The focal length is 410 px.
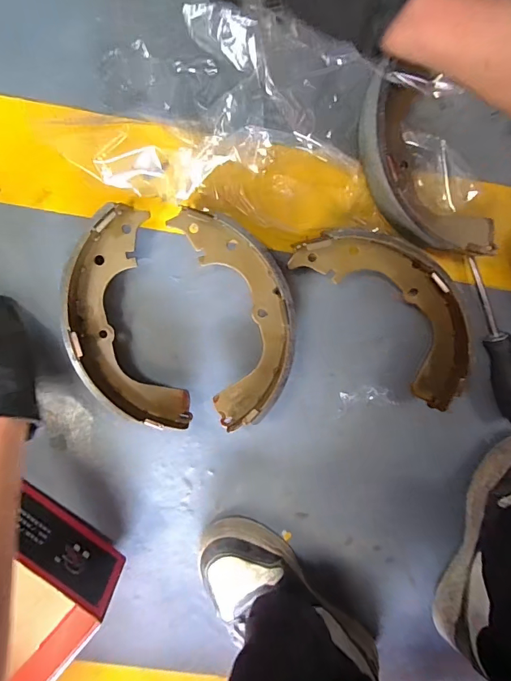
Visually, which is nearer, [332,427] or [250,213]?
[250,213]

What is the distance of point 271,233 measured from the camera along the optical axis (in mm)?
434

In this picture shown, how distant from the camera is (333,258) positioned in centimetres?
42.0

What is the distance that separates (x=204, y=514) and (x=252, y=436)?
115 mm

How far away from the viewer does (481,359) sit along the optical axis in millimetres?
487

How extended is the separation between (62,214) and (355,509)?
0.485m

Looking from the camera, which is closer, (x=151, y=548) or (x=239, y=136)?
(x=239, y=136)

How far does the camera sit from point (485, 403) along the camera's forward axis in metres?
0.495

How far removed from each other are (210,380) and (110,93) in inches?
12.57

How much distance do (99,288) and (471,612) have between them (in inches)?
20.88

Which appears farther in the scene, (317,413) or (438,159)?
(317,413)

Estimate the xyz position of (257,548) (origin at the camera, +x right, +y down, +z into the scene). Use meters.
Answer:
(0.002, 0.238, 0.495)

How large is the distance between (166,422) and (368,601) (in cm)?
36.1

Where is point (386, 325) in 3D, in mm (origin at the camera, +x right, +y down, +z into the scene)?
(141, -18, 452)

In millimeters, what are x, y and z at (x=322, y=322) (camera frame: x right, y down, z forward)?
(74, -22, 458)

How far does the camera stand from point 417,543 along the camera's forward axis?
54.5cm

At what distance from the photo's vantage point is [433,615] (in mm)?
549

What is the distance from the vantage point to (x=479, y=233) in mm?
420

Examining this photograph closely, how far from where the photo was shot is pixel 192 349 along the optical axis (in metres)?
0.458

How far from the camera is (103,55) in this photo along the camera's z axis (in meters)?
0.387

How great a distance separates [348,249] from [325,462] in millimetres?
252
